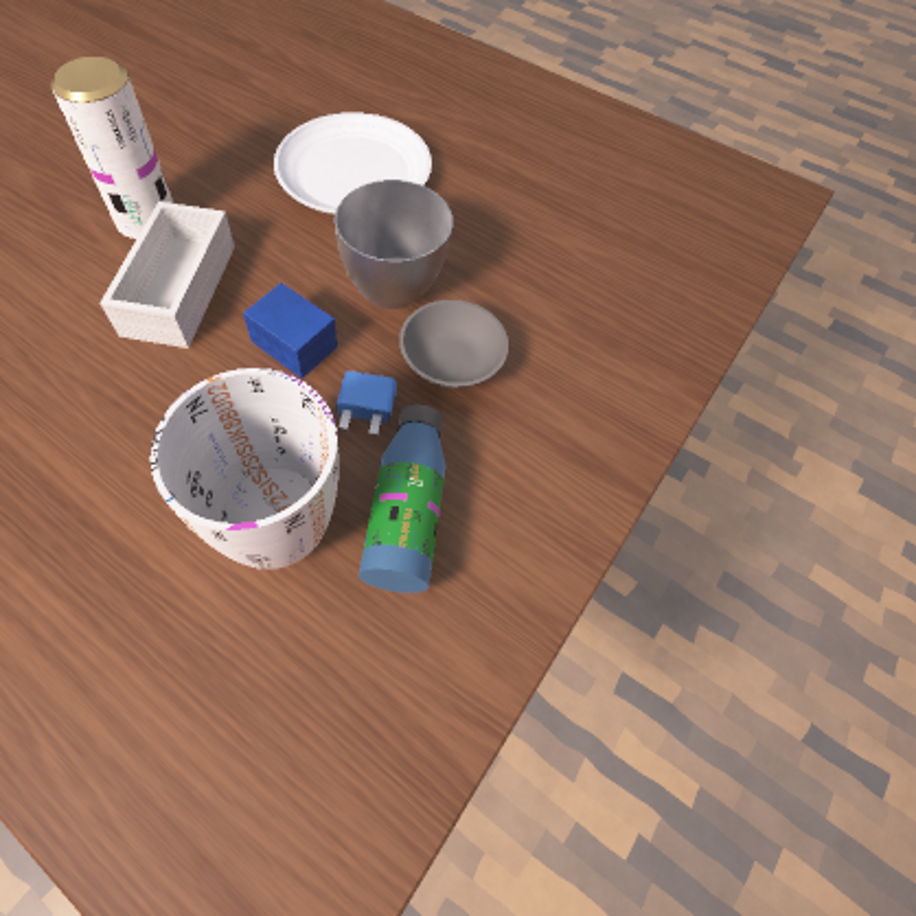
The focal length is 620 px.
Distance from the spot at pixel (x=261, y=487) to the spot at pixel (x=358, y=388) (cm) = 10 centimeters
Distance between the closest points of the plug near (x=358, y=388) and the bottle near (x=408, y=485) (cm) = 1 centimeter
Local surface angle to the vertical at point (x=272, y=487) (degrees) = 90 degrees
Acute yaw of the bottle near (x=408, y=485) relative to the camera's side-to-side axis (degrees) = 83 degrees
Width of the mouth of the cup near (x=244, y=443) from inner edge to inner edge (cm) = 9 centimeters
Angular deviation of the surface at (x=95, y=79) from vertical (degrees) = 88 degrees
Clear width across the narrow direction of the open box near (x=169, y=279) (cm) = 5 centimeters
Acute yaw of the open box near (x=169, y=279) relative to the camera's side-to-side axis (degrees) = 82 degrees
